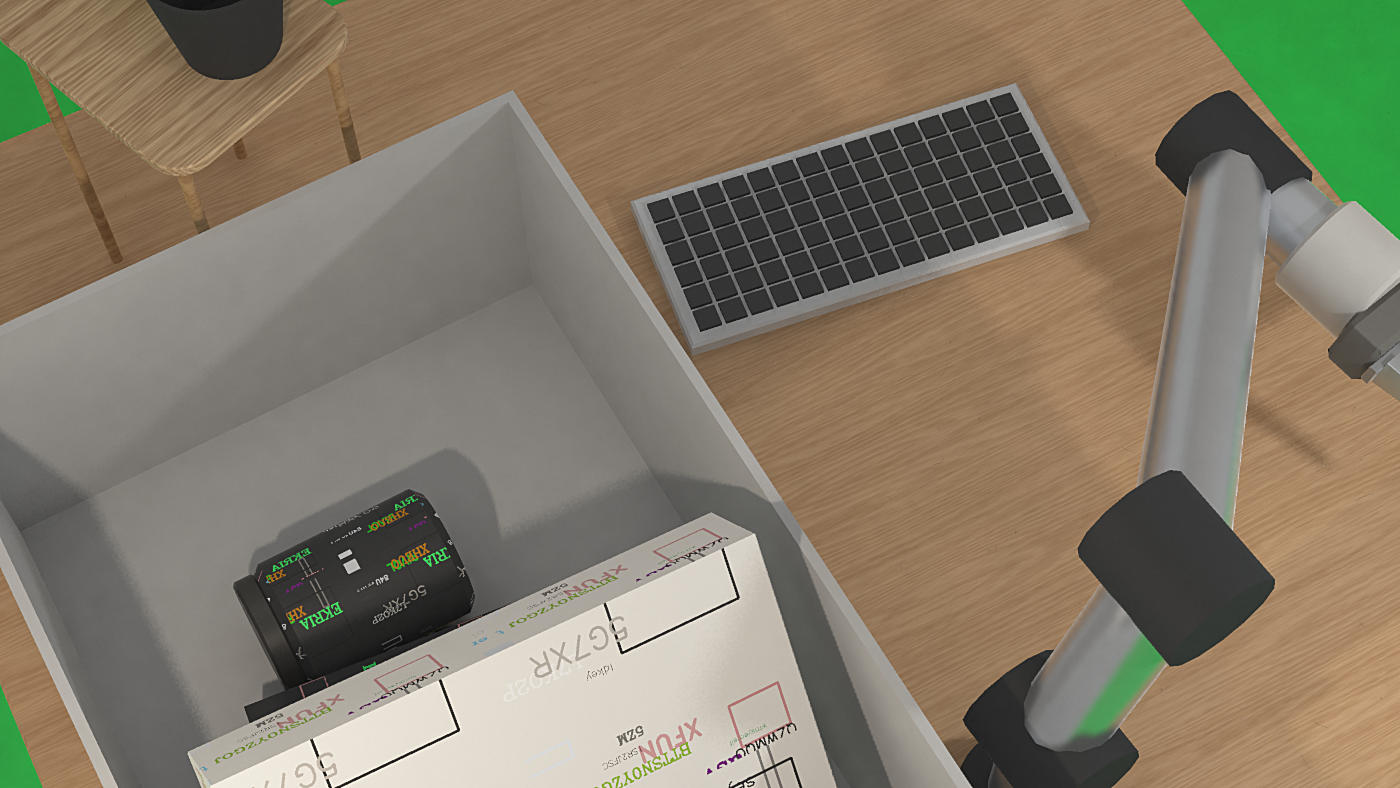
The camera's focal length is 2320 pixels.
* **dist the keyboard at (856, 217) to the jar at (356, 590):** 0.46 m.
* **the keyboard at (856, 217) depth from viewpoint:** 1.65 m.
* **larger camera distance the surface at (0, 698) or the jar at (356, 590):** The surface at (0, 698).
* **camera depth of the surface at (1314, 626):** 1.51 m.
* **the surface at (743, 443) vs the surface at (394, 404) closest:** The surface at (743, 443).
